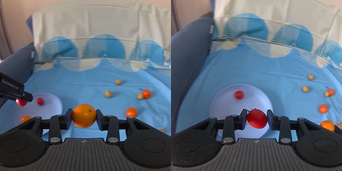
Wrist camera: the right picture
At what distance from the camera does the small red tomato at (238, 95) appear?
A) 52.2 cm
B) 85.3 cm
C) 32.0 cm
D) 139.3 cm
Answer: C
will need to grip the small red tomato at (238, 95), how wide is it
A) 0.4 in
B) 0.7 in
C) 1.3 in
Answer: C
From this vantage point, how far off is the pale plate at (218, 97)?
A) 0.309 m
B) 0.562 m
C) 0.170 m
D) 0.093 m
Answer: A
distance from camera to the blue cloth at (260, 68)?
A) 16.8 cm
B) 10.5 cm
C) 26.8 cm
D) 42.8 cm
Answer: D
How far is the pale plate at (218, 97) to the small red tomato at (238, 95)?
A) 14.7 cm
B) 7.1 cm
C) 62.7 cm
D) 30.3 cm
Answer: B
